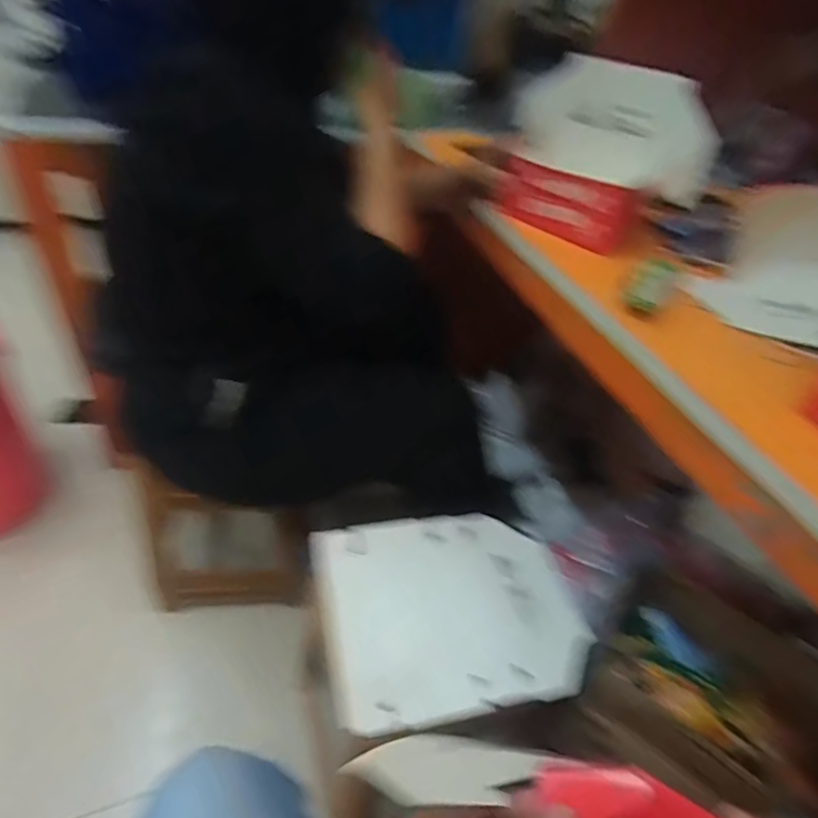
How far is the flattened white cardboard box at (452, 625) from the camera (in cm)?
81.0
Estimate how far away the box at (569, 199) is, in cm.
80.5
